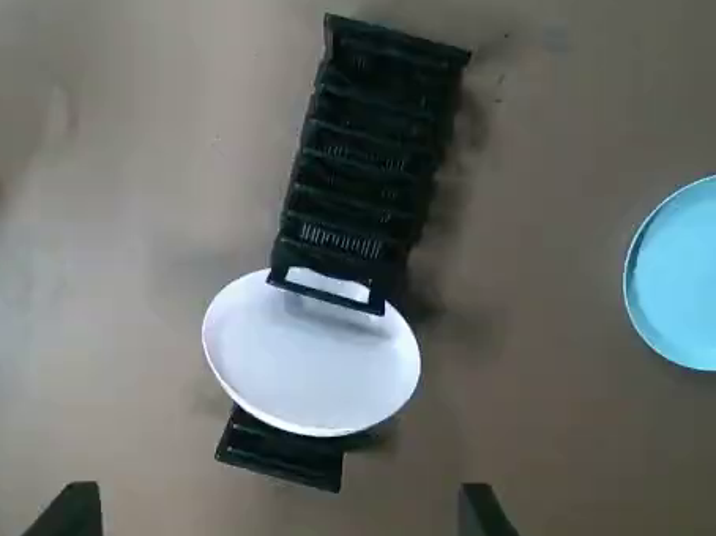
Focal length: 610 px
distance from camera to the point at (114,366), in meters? 0.615 m
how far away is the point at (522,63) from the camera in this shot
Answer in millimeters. 558 mm
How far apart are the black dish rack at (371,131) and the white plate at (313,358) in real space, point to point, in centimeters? 20.3 cm
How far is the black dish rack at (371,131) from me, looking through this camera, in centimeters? 53.2 cm
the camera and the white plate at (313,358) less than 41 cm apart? no
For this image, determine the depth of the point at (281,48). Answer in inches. 21.9 in
